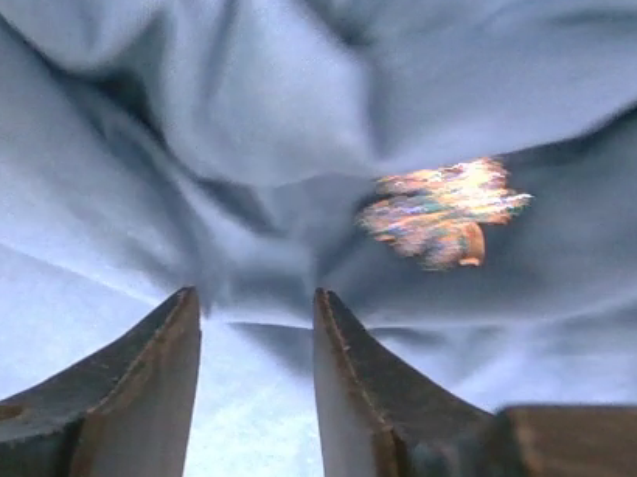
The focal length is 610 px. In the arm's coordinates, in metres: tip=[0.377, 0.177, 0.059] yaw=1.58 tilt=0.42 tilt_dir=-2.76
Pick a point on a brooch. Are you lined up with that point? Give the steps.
Brooch: at (431, 216)
Where the gripper would land: (268, 264)
Error right in the image ≈ 0.042 m
Error up in the image ≈ 0.008 m
Image right, in the arm's axes = (cos(yaw), sin(yaw)) = (cos(1.58), sin(1.58)) = (-0.009, 1.000)
Image up, in the arm's axes = (-sin(yaw), cos(yaw)) = (-1.000, -0.009)
Move = error right * image right + error up * image up = 0.042 * (-0.009, 1.000) + 0.008 * (-1.000, -0.009) = (-0.008, 0.042) m
New position = tip + move = (0.377, 0.177) + (-0.008, 0.042) = (0.369, 0.219) m
Distance to move = sqrt((-0.008)^2 + 0.042^2) = 0.043 m
Lined up (within 0.02 m)? 0.043 >= 0.02, so no
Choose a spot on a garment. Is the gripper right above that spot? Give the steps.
Garment: at (75, 90)
Where the gripper would land: (268, 264)
Error right in the image ≈ -0.041 m
Error up in the image ≈ 0.049 m
Image right, in the arm's axes = (cos(yaw), sin(yaw)) = (cos(1.58), sin(1.58)) = (-0.009, 1.000)
Image up, in the arm's axes = (-sin(yaw), cos(yaw)) = (-1.000, -0.009)
Move = error right * image right + error up * image up = -0.041 * (-0.009, 1.000) + 0.049 * (-1.000, -0.009) = (-0.049, -0.041) m
New position = tip + move = (0.377, 0.177) + (-0.049, -0.041) = (0.328, 0.136) m
Distance to move = sqrt((-0.049)^2 + (-0.041)^2) = 0.064 m
Lined up (within 0.02 m)? 0.064 >= 0.02, so no
